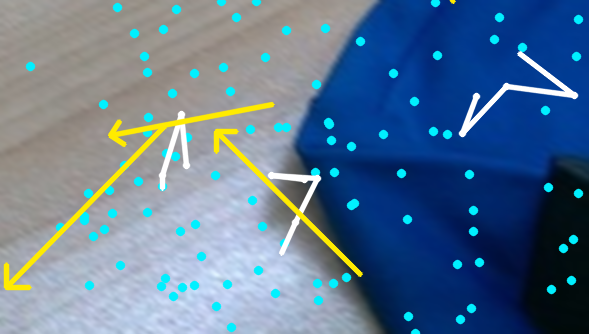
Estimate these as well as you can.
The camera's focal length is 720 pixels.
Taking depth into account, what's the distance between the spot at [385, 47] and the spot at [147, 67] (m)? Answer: 0.038 meters
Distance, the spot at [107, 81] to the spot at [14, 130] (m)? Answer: 0.017 meters
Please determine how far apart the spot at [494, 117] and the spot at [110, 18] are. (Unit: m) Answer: 0.063 meters
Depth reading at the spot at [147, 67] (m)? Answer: 0.114 meters
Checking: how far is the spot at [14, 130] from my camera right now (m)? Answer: 0.105 meters
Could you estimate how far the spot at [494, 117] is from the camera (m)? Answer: 0.119 meters
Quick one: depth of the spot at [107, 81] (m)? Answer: 0.112 meters
